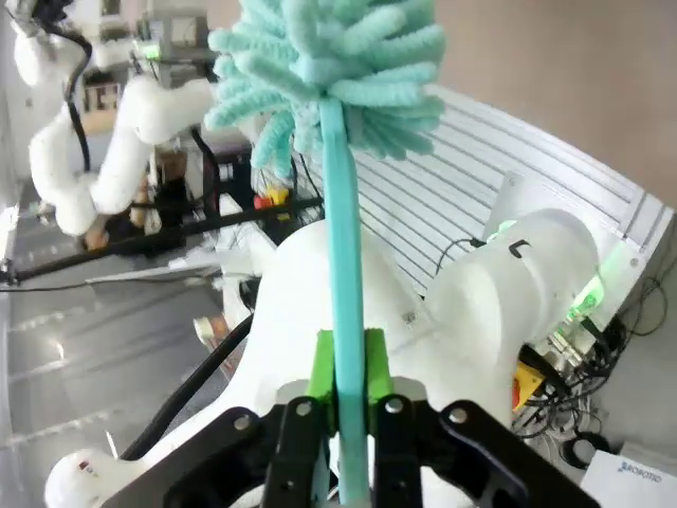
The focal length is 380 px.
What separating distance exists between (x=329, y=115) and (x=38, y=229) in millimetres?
5569

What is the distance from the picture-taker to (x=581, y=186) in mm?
423

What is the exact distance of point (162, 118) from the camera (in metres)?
0.728

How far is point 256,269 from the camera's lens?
42.83 inches

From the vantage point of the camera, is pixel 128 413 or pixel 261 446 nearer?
pixel 261 446

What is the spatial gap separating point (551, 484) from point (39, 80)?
3.413ft

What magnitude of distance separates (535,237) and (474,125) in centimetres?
22.8

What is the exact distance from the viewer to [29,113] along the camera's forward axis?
4.328 m

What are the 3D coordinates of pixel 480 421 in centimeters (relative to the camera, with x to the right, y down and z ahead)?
(3.9, 4.4, 9.2)

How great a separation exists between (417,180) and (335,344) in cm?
58.9

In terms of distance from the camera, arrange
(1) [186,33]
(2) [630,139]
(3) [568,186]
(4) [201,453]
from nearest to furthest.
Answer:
1. (4) [201,453]
2. (2) [630,139]
3. (3) [568,186]
4. (1) [186,33]

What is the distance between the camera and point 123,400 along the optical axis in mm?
2828

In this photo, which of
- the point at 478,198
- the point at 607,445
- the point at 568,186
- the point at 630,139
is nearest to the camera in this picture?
the point at 630,139

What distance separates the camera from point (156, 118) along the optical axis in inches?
28.24

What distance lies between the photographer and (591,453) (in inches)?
43.93

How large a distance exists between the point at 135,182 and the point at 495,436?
977 millimetres

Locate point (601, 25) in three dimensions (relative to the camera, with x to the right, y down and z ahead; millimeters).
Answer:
(239, -213, 237)

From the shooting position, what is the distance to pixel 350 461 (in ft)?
0.385

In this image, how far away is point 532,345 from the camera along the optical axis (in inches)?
19.11

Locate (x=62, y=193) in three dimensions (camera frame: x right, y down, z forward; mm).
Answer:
(-703, -173, 787)

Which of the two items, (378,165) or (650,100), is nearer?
(650,100)

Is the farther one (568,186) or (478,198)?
(478,198)

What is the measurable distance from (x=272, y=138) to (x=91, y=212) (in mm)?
926
